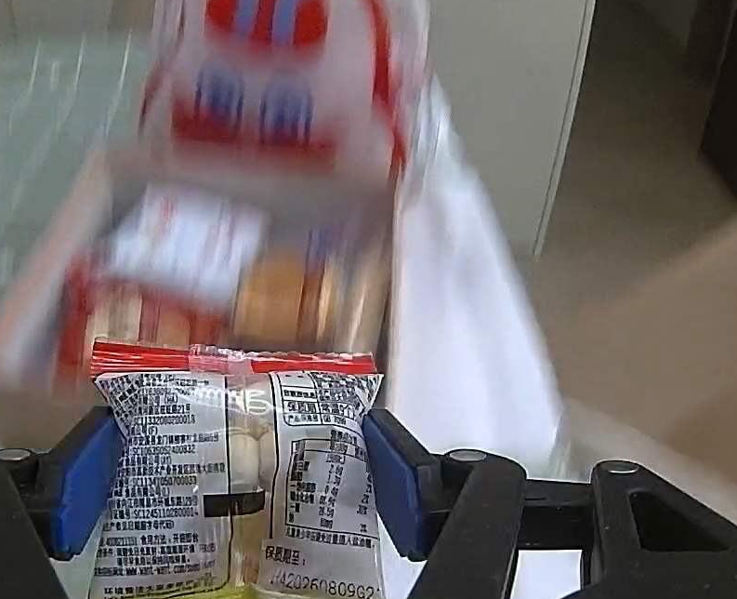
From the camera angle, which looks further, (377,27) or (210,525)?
(377,27)

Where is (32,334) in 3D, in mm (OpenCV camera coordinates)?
(-180, 21, 345)

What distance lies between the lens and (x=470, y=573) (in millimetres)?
69

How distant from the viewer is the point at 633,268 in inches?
70.28

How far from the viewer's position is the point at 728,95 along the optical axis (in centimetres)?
202.3

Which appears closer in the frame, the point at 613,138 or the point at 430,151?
the point at 430,151

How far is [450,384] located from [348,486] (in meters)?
0.270

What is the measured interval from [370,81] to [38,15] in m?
1.229

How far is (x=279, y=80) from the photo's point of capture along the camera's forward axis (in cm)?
42.9

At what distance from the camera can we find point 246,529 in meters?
0.124

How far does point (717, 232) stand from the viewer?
1.938 meters

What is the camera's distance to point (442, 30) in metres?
1.372

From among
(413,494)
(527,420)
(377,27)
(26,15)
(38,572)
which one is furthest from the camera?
(26,15)

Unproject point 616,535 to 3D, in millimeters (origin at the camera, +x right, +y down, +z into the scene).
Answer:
(30, 27, 74)

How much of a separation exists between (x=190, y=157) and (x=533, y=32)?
115.4 cm

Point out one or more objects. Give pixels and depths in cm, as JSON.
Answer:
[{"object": "packet", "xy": [239, 468], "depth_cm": 12.6}]

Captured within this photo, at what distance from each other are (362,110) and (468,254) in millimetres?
120

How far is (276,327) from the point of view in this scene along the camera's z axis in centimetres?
34.7
